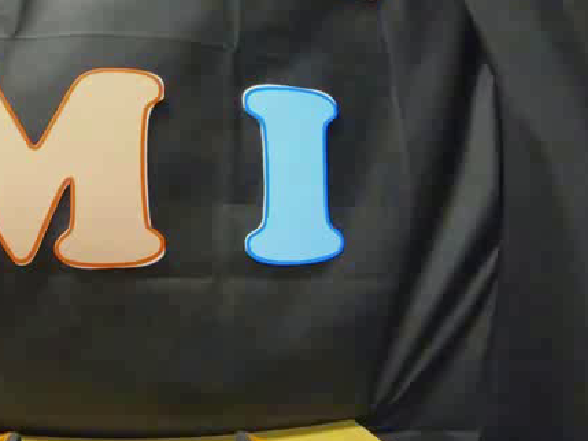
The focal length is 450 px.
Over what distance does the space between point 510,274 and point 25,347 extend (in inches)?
39.25

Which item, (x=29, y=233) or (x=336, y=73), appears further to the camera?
(x=336, y=73)

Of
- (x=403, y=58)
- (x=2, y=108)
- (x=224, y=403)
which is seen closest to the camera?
(x=2, y=108)

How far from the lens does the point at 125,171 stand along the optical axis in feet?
1.852

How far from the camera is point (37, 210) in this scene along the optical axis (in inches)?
19.89

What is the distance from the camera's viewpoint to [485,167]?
938mm

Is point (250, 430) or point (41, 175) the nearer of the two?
point (41, 175)

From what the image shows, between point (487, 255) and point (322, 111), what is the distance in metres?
0.538

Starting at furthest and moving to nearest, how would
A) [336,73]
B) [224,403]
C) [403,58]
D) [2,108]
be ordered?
1. [403,58]
2. [336,73]
3. [224,403]
4. [2,108]

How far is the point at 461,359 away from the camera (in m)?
0.939

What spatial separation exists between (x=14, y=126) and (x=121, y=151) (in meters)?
0.153

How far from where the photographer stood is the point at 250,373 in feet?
2.202

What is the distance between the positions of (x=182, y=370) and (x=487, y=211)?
73.3 cm

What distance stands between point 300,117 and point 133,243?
35.3cm

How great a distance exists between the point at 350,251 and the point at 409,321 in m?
0.229

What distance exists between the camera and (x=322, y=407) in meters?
0.750

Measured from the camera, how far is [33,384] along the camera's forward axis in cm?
51.5

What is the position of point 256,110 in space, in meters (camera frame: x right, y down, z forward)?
(-0.049, -0.193, 0.668)

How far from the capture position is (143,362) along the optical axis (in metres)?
0.590

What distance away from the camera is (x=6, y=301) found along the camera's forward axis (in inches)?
19.56

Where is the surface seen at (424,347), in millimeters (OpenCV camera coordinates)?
(292, 286, 875)

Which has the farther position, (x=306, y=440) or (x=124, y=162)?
(x=306, y=440)

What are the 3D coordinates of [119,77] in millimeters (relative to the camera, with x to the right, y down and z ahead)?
(-228, -234, 554)
